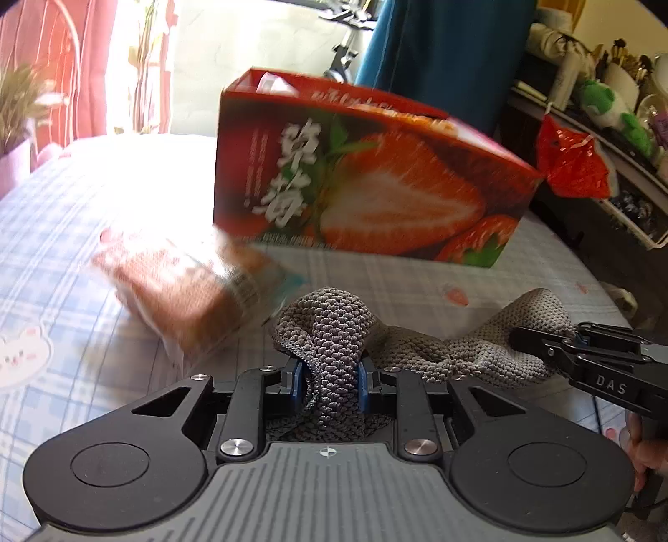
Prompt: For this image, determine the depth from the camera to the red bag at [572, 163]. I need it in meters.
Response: 0.377

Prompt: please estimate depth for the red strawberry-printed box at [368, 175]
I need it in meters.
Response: 0.234

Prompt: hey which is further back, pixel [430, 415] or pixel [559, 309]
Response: pixel [559, 309]

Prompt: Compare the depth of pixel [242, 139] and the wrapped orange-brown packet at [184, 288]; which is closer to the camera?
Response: wrapped orange-brown packet at [184, 288]

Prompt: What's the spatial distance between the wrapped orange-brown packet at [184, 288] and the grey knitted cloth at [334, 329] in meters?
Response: 0.082

